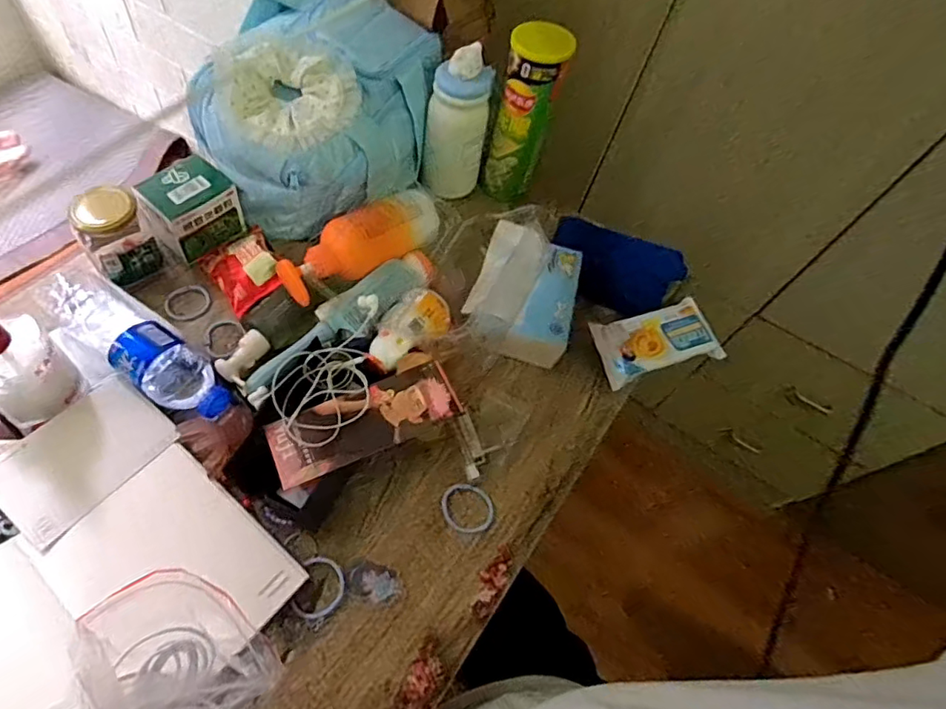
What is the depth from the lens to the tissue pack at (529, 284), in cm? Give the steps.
Edge pixels: (540, 229), (491, 348)
Physical size across the view ≈ 14.4 cm
Size in pixels = √((540 - 491)² + (348 - 229)²) = 129 px
Focal length ≈ 540 px
Distance = focal length × physical size / size in pixels = 540 × 14.4 / 129 = 60.3 cm
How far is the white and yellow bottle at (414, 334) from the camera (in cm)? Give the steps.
Edge pixels: (368, 357), (447, 303)
Physical size across the view ≈ 9.9 cm
Size in pixels = √((447 - 368)² + (357 - 303)²) = 96 px
Distance = focal length × physical size / size in pixels = 540 × 9.9 / 96 = 55.7 cm
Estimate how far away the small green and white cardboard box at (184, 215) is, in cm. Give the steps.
Edge pixels: (168, 166), (215, 252)
Physical size across the view ≈ 11.6 cm
Size in pixels = √((215 - 168)² + (252 - 166)²) = 98 px
Distance = focal length × physical size / size in pixels = 540 × 11.6 / 98 = 63.9 cm
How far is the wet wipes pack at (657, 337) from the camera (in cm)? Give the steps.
Edge pixels: (600, 358), (710, 325)
Physical size across the view ≈ 12.9 cm
Size in pixels = √((710 - 600)² + (358 - 325)²) = 115 px
Distance = focal length × physical size / size in pixels = 540 × 12.9 / 115 = 60.6 cm
